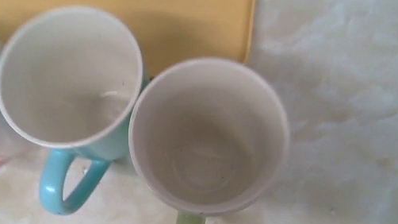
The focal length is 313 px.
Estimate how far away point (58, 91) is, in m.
0.22
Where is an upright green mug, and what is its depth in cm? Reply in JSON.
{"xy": [207, 135], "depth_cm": 25.6}
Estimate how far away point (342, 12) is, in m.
0.28
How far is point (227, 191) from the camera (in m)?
0.24
